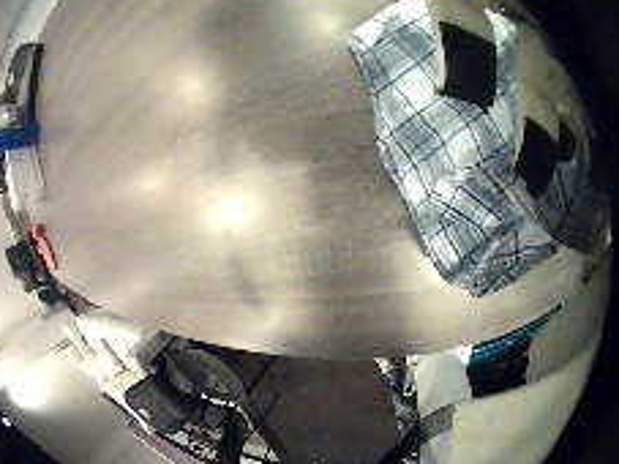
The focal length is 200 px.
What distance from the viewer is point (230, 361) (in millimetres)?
1439

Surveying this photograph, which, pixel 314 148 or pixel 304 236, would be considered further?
pixel 304 236

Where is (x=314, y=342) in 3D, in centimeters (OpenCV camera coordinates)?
(1.3, 14.2, 24.8)

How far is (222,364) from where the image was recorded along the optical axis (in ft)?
2.696

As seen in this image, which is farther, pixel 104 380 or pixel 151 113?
pixel 104 380

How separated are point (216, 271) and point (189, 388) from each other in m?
1.367

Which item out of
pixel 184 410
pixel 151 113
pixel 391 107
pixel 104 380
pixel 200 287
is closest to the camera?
pixel 391 107

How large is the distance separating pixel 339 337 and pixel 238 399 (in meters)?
1.160

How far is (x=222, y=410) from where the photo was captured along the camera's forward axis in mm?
1011

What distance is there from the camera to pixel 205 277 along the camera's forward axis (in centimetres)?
24.2

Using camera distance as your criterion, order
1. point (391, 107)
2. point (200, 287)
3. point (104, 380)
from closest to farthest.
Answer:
point (391, 107) → point (200, 287) → point (104, 380)

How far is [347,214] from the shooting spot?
0.193 meters

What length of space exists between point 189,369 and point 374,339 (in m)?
1.253

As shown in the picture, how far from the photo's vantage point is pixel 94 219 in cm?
25.3

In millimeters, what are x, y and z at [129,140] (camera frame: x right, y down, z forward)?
(-236, -135, 195)

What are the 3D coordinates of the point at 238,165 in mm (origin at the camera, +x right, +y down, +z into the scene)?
(-68, -69, 191)

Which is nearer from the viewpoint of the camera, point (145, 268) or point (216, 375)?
point (145, 268)

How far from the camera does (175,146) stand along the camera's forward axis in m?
0.191

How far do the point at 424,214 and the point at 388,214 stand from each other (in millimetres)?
32

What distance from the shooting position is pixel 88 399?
4.346ft

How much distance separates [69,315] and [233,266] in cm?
458.3

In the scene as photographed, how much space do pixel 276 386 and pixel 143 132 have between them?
1.919 meters

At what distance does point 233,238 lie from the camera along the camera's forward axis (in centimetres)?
21.8
